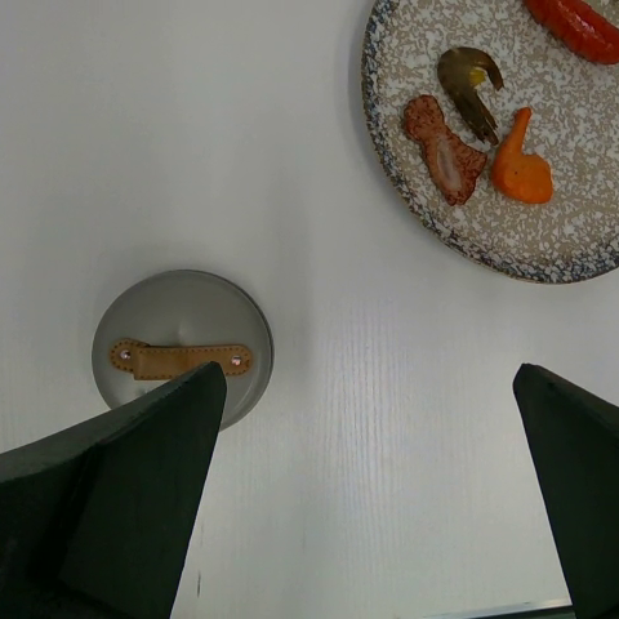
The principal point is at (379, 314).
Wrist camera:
Input: hey, could you tell me where the food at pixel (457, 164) is compared to the gripper's fingertips? i'd like x, y, z in mm, with the camera's axes being x forward, y left, z up.
Output: (205, -57, 125)
